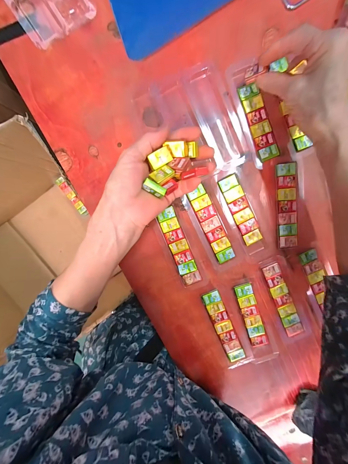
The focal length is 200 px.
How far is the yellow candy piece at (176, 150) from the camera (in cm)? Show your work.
Edge pixels: (162, 146), (187, 146)
Actual size: about 2.7 cm
Apparent size = 187 - 162 = 25 px
Depth = focal length * actual size / apparent size = 200 * 2.7 / 25 = 21.6 cm
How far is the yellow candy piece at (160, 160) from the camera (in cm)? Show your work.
Edge pixels: (148, 164), (170, 151)
Actual size: about 2.7 cm
Apparent size = sqrt((170 - 148)^2 + (164 - 151)^2) = 26 px
Depth = focal length * actual size / apparent size = 200 * 2.7 / 26 = 20.8 cm
